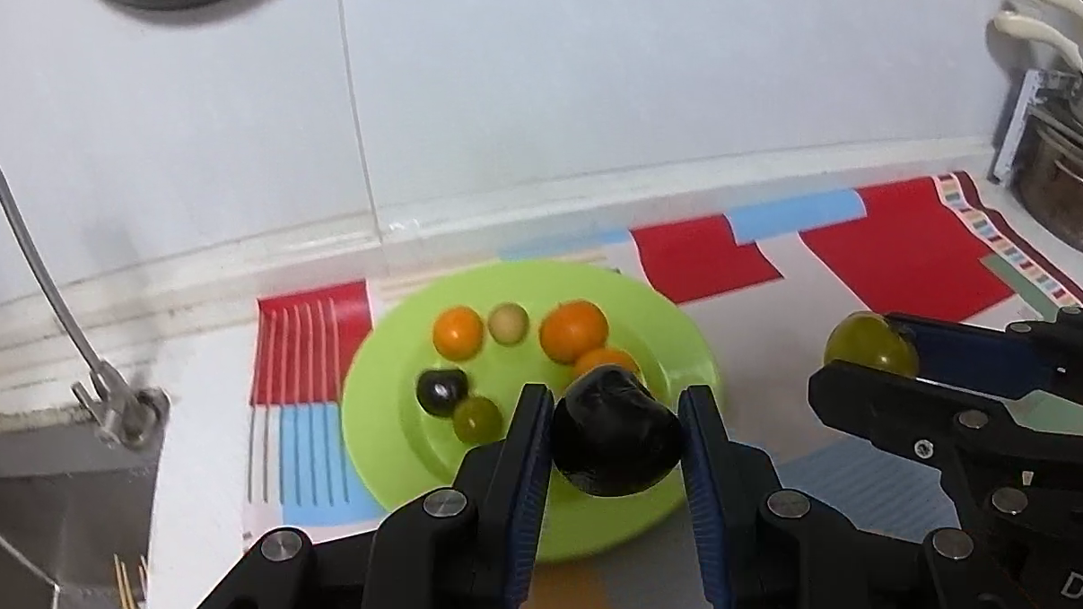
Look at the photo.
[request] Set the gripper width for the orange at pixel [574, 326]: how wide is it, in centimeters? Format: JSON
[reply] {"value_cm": 4.1}
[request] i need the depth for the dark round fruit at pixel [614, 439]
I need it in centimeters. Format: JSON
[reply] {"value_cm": 10.4}
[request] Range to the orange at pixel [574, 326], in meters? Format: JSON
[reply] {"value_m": 0.314}
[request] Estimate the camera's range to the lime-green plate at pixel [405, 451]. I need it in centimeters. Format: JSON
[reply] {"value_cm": 26.4}
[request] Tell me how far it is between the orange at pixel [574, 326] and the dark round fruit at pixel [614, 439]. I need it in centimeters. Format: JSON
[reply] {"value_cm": 21.1}
